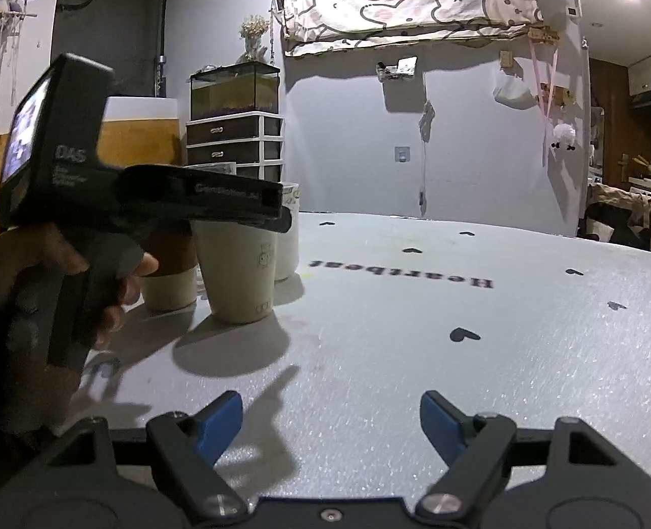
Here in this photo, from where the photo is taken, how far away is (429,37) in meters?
1.11

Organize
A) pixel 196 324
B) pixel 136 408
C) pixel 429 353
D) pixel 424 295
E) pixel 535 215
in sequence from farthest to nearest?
1. pixel 535 215
2. pixel 424 295
3. pixel 196 324
4. pixel 429 353
5. pixel 136 408

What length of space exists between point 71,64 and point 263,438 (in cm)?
22.3

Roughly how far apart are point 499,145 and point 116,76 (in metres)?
1.58

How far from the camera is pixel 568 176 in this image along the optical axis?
1102mm

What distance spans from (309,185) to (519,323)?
1268 millimetres

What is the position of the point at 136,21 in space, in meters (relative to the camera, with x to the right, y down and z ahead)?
(-0.889, -1.179, 1.340)

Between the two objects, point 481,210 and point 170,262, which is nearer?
point 170,262

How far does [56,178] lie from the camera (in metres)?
0.14

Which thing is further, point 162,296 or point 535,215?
point 535,215

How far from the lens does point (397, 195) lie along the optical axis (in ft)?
4.50

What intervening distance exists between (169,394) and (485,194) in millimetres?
1276

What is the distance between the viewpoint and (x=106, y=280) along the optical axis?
0.19 m

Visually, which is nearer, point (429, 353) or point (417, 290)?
point (429, 353)

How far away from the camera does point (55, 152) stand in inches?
5.55

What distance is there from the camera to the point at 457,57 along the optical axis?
1133mm

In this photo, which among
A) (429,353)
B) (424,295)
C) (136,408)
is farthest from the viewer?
(424,295)

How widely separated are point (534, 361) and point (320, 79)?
136.7cm

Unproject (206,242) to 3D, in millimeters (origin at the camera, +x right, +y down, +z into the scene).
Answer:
(-95, -19, 291)

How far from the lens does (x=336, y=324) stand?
310 millimetres

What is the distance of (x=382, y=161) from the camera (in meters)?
1.36

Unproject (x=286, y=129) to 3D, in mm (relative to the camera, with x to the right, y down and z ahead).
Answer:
(-158, -553, 1456)

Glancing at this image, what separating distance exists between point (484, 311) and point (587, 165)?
115.4 cm
